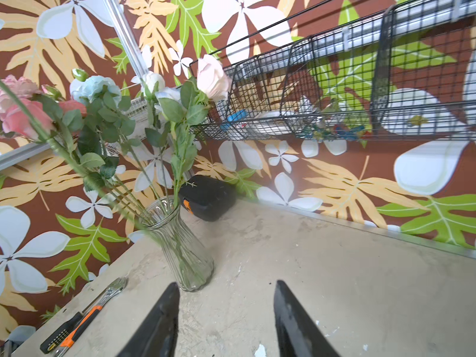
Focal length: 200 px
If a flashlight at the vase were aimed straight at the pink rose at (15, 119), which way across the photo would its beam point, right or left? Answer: left
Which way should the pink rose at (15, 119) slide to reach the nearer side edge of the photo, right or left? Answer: left
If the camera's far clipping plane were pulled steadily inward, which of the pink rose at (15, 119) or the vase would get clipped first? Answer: the vase
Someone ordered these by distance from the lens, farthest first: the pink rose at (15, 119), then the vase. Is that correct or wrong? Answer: wrong
